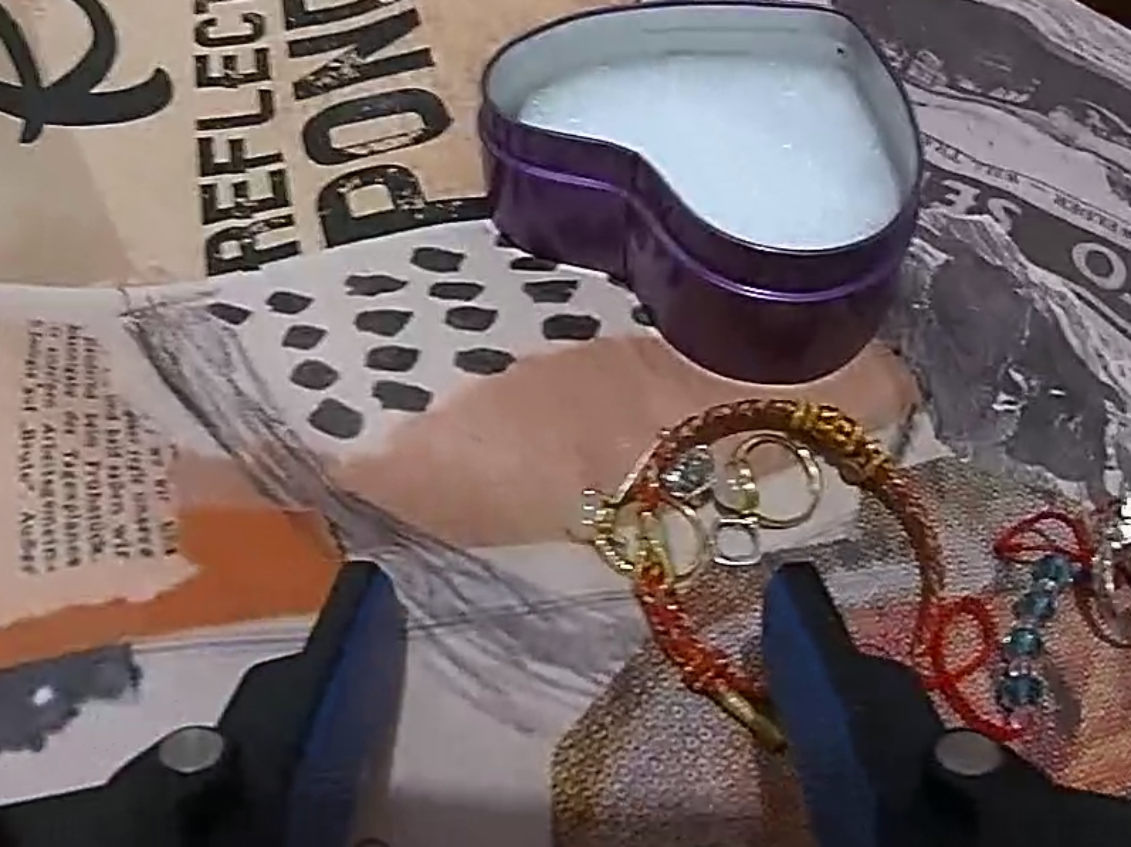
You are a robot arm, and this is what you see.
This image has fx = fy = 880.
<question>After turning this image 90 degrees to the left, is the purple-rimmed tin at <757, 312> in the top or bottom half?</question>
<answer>top</answer>
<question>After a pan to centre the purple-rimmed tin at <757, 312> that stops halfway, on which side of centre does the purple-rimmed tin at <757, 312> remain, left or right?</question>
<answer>right</answer>
